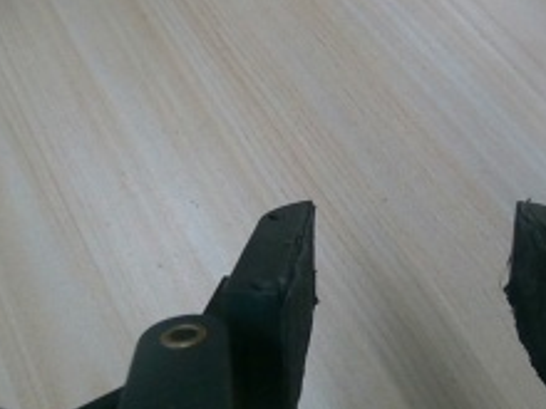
**At what distance from the camera does the surface at (428, 90) appear?**
about 6.6 in

**Compute the depth of the surface at (78, 194) in camera coordinates.**
about 7.4 in

**The surface at (457, 80): more than 12 in from the lens or not?**
nope

**Which one is deeper in the image, the surface at (388, 85) or the surface at (502, 291)?**
the surface at (388, 85)

**How far does the camera sit from the surface at (259, 192)?**
about 6.8 in

**Under 2.5 in from the camera, the surface at (428, 202)?**
nope

**The surface at (259, 192) is how far from the surface at (502, 291)?**
about 3.1 in

